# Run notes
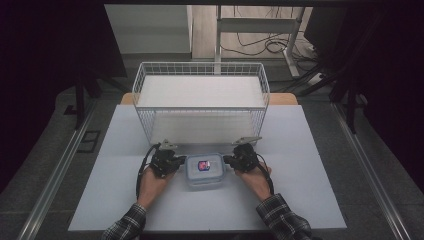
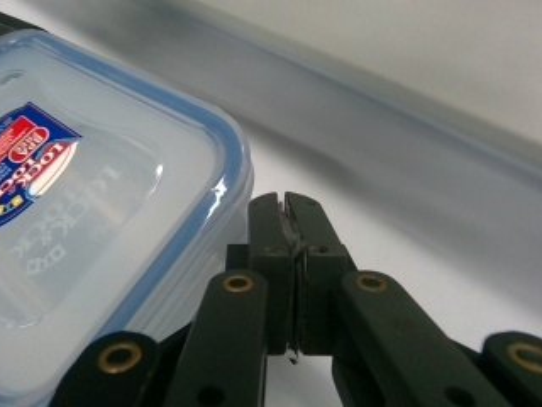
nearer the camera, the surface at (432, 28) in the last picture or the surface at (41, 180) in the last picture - the surface at (41, 180) in the last picture
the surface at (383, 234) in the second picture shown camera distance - 130 mm
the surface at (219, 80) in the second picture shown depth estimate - 175 mm
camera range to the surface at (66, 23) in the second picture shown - 215 mm
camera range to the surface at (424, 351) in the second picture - 54 mm
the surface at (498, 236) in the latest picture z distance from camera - 125 mm
